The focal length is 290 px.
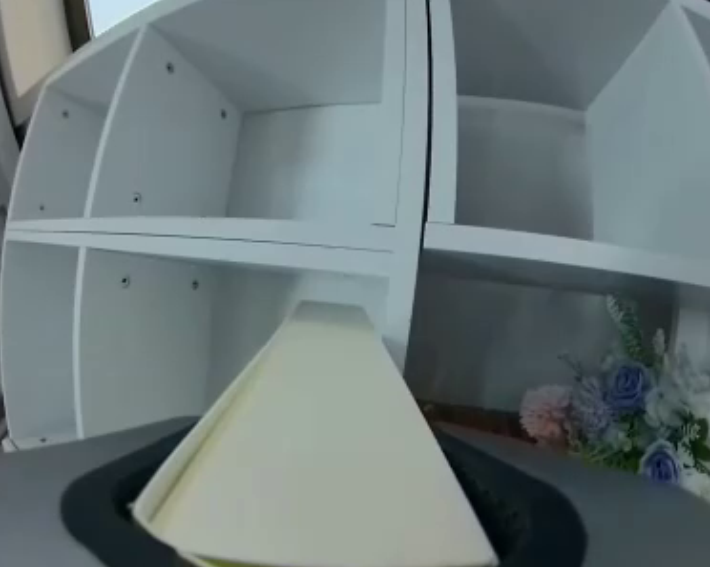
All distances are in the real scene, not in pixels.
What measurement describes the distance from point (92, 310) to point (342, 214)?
13.38 inches

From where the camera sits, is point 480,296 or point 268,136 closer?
point 268,136

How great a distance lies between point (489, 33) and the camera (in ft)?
0.798

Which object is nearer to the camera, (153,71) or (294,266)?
(294,266)

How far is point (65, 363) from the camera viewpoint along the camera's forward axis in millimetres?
389

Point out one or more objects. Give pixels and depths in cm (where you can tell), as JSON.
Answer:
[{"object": "shelf", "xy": [409, 119], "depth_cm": 16.3}, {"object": "board", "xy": [315, 445]}]

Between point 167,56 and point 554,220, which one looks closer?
point 167,56

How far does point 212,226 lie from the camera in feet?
0.607

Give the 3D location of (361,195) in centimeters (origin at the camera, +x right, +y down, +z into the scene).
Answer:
(1.1, -12.7, 40.7)

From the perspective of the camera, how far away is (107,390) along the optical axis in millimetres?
246

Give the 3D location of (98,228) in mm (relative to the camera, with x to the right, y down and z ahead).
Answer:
(-245, -54, 210)

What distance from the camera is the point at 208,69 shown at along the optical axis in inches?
12.38

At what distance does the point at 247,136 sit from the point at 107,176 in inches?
10.47

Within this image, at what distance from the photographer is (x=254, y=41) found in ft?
0.893

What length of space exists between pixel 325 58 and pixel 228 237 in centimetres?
28.8

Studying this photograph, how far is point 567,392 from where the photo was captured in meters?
0.257

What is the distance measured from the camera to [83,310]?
21.6 centimetres

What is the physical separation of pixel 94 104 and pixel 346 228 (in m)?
0.583
